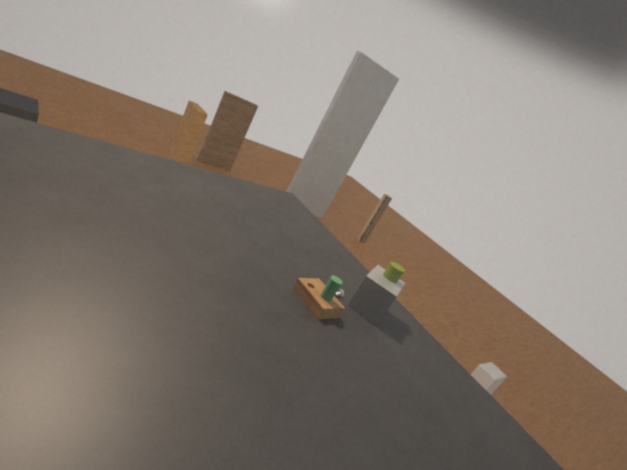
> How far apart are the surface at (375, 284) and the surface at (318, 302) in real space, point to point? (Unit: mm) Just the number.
92
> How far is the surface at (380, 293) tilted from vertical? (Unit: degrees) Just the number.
1
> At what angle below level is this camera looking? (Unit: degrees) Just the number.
19
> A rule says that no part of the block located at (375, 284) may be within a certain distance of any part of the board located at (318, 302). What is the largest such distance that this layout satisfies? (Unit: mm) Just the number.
40
